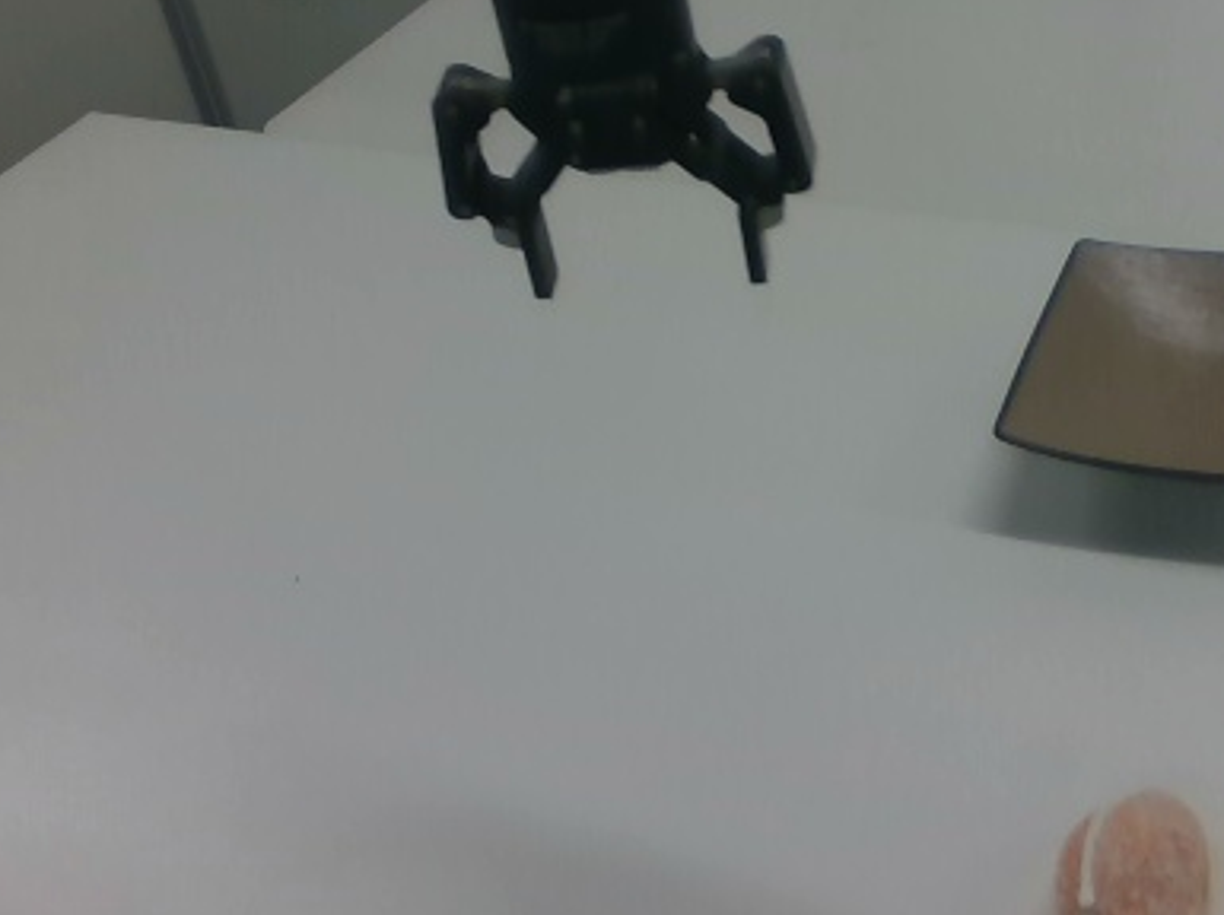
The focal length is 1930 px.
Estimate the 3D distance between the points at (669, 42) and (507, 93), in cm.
7.8
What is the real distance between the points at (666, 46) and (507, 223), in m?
0.12
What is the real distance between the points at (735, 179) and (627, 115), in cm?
5.2
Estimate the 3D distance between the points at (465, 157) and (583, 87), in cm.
7.7
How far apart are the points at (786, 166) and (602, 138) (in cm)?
7.4
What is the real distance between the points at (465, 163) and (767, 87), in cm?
12.9
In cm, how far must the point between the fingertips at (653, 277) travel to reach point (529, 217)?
6.2
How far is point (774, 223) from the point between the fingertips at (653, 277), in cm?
6.3
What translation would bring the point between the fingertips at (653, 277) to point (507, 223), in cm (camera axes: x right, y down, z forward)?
-5.9, -2.2, -2.4
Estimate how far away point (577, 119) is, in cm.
75.2
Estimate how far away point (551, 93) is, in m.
0.76
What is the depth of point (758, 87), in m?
0.74
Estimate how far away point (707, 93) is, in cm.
75.0
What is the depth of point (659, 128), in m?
0.75
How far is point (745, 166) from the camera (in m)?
0.79
